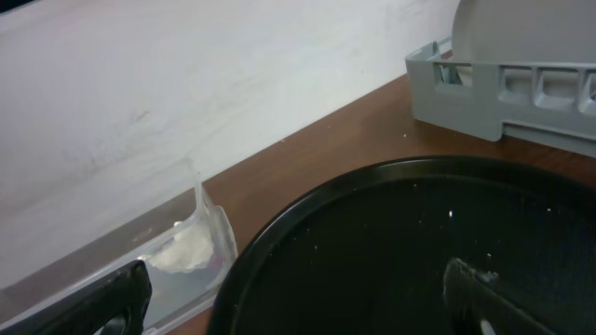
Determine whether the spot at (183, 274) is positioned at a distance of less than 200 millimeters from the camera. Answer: no
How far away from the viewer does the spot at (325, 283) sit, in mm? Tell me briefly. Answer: Relative to the camera, the spot at (325, 283) sits at a depth of 298 millimeters.
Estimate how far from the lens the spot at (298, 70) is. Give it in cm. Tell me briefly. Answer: The spot at (298, 70) has a depth from the camera of 62.1 centimeters.
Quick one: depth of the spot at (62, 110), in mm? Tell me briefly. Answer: Relative to the camera, the spot at (62, 110) sits at a depth of 502 millimeters.
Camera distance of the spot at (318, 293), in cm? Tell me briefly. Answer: The distance between the lens and the spot at (318, 293) is 28.9 centimeters.
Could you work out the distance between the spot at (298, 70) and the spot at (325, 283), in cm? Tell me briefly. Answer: Going straight from the spot at (298, 70) to the spot at (325, 283) covers 45.2 centimeters.
